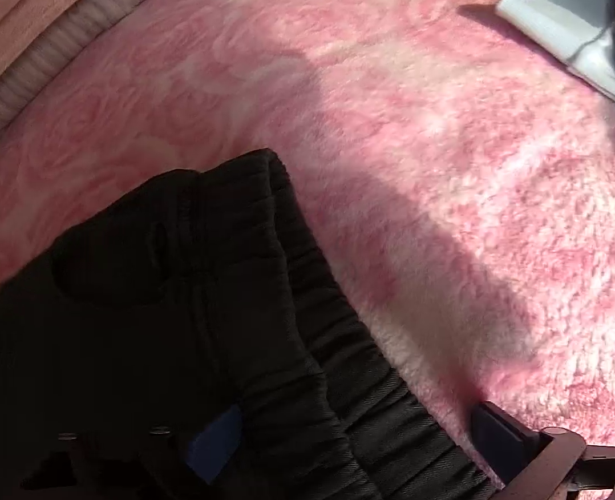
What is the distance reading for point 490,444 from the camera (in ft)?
0.351

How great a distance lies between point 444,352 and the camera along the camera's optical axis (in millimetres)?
155

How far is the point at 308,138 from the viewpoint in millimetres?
225

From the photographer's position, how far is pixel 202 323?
151 millimetres

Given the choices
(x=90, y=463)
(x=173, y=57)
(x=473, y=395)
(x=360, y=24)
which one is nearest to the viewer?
(x=90, y=463)

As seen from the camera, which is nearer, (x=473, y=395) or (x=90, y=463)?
(x=90, y=463)

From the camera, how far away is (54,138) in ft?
1.056

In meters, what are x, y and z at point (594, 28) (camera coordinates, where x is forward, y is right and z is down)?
(0.171, 0.148, -0.129)

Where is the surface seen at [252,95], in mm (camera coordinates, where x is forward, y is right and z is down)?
(257, -36, -98)

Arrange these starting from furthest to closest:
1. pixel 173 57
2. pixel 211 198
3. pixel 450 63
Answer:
pixel 173 57 → pixel 450 63 → pixel 211 198

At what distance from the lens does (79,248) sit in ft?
0.621

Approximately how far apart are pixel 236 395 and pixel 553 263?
0.134 metres

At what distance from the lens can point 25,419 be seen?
15.5 centimetres

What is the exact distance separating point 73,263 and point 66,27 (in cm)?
33.6

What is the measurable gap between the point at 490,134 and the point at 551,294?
0.086 m

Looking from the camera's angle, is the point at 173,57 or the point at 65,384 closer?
the point at 65,384

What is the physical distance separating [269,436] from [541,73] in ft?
0.747

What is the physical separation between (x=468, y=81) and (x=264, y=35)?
154 millimetres

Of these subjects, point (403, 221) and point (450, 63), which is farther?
point (450, 63)

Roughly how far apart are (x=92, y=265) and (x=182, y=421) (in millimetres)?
85

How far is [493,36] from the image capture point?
22.4 cm

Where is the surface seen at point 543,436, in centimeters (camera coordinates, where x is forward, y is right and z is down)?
(8.4, 5.6, 4.4)

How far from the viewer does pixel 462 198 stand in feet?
0.595
